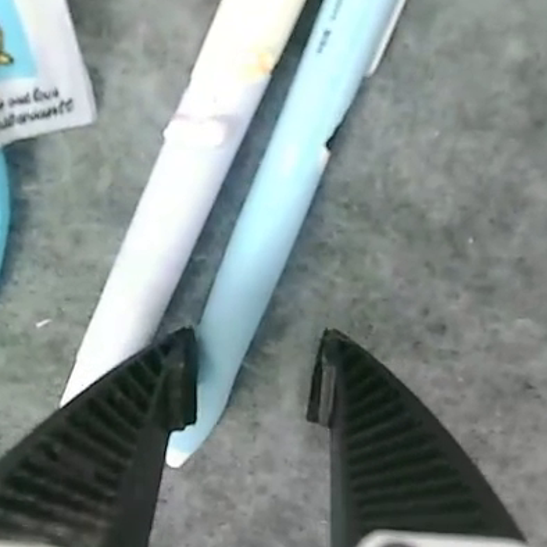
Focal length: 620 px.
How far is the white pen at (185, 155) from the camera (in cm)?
11.9
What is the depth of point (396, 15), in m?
0.111
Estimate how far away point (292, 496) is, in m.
0.142
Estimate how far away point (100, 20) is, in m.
0.113
